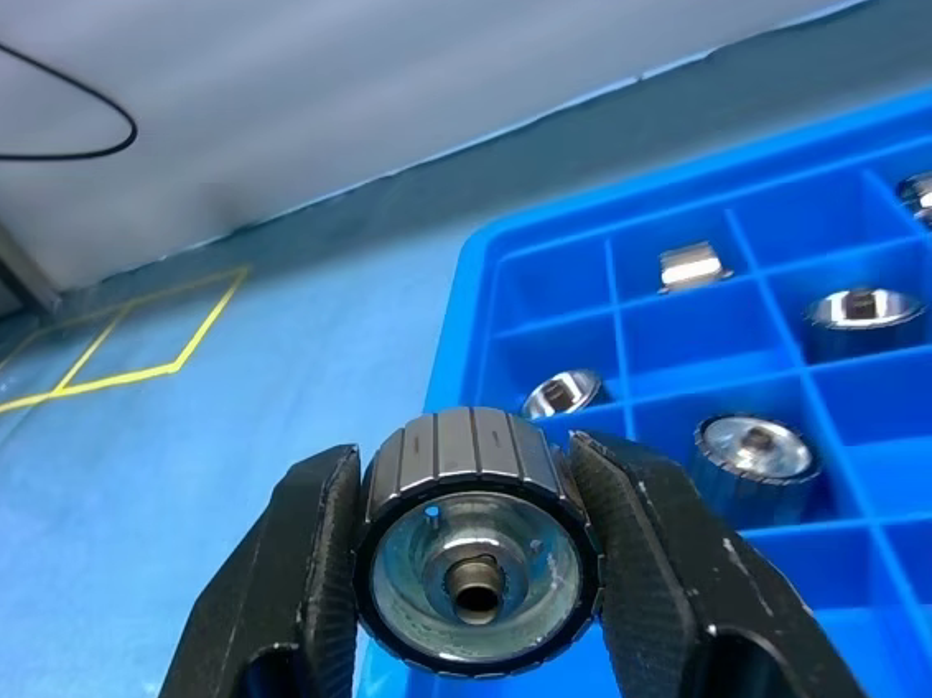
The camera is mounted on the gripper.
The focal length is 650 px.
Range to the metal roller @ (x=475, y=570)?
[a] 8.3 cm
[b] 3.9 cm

a

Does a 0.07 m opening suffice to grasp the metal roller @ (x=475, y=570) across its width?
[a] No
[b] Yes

b

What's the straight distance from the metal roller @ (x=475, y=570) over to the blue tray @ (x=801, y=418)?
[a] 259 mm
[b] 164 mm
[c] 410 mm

b

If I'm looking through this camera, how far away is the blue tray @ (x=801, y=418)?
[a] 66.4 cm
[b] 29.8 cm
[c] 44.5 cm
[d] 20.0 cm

d

